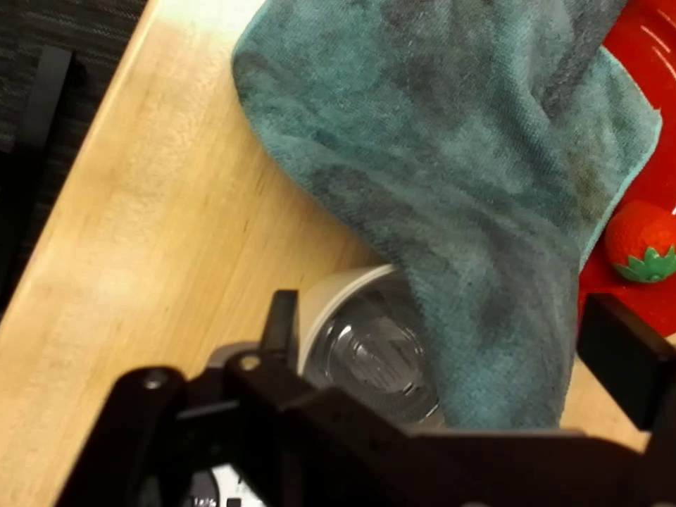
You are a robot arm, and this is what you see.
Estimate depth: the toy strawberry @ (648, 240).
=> approx. 291 millimeters
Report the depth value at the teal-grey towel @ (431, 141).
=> approx. 282 millimeters
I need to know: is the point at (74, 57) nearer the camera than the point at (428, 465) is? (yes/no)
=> no
